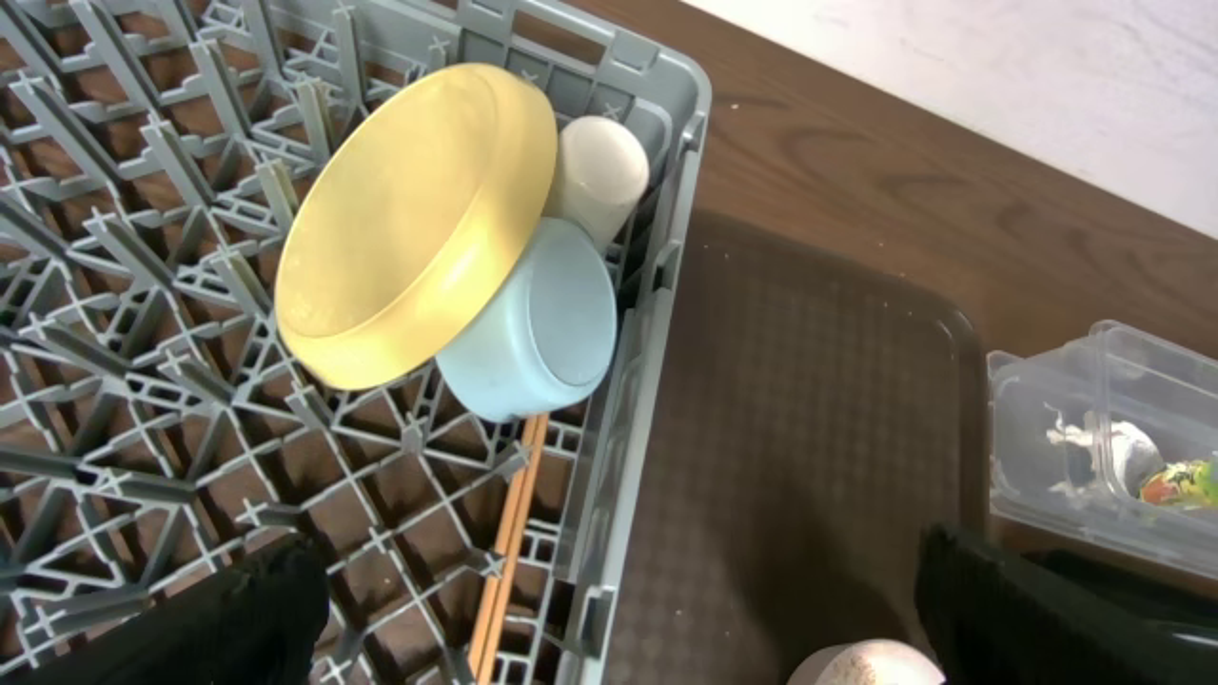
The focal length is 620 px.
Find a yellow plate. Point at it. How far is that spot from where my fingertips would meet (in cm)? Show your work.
Where the fingertips would meet: at (607, 562), depth ≈ 9.5 cm
Yellow plate: at (421, 210), depth ≈ 27.4 cm
Ahead = object depth - fingertip depth = 27.4 - 9.5 = 17.9 cm
Right of the fingertips ≈ -8.4 cm
Down from the fingertips ≈ -9.3 cm
Distance = √(ahead² + right² + down²) = √(17.9² + (-8.4)² + (-9.3)²) = 21.9 cm
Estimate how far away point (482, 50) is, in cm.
41.0
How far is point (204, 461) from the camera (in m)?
0.33
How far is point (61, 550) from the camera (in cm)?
30.3
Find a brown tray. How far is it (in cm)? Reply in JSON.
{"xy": [819, 448], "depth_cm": 45.5}
